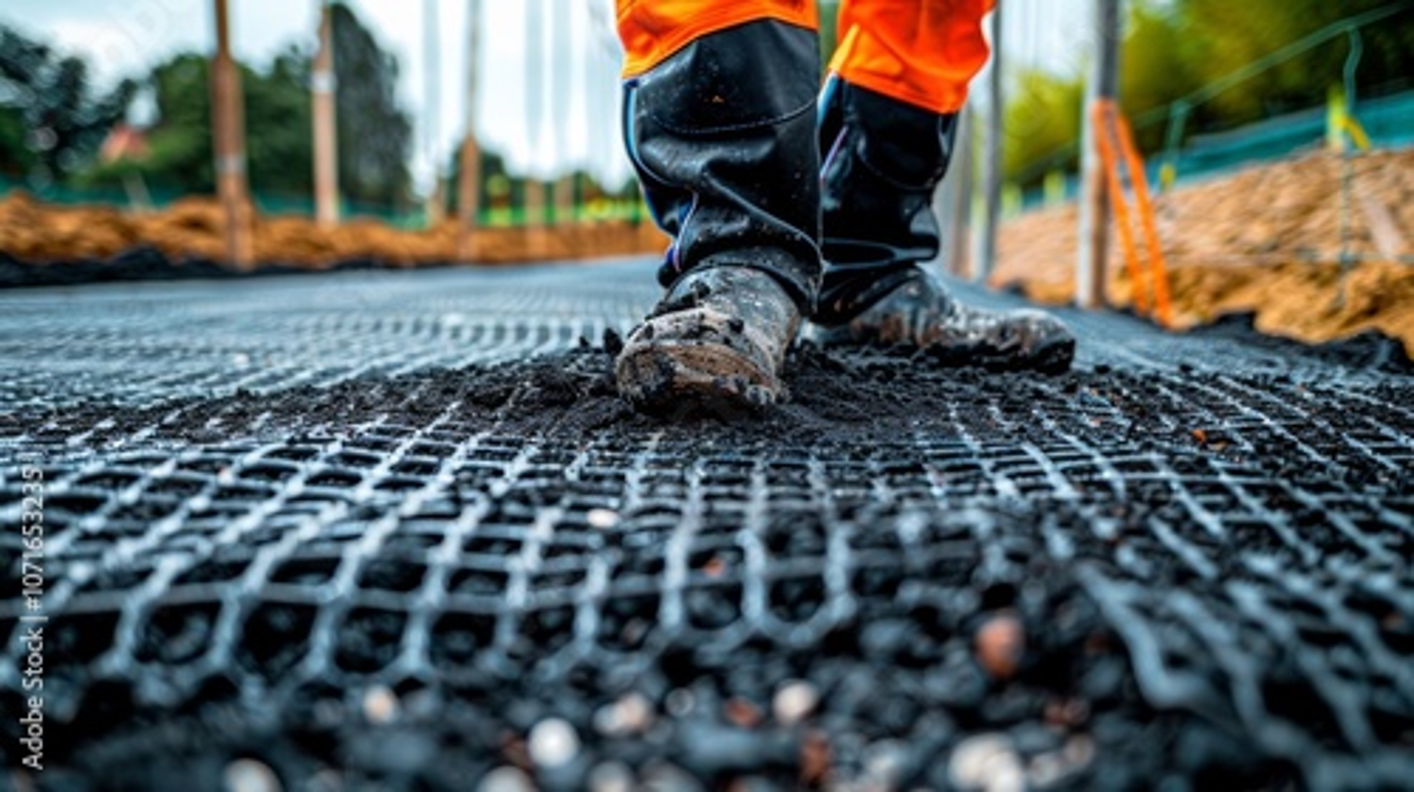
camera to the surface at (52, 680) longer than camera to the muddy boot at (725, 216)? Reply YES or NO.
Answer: NO
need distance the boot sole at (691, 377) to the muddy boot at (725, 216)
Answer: The distance is about 14.7 centimeters.
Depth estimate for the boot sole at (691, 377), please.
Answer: The boot sole at (691, 377) sits about 82.8 centimeters away.
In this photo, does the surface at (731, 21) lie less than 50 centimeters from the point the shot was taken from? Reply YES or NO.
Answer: NO
